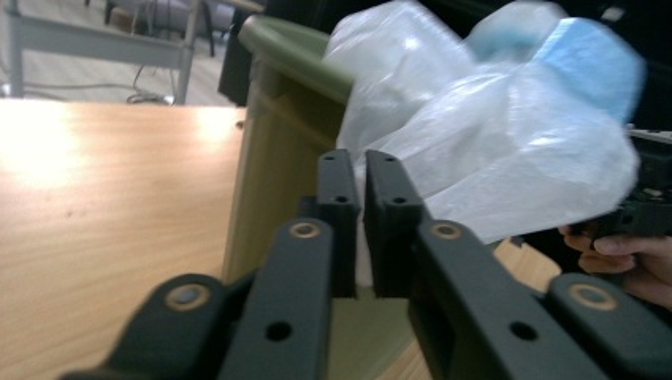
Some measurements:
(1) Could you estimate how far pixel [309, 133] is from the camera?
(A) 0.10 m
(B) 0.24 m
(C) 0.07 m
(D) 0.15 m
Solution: D
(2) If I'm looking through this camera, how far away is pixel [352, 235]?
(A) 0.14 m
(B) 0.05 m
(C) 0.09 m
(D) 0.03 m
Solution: C
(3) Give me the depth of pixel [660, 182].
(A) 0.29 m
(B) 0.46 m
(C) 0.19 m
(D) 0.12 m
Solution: A
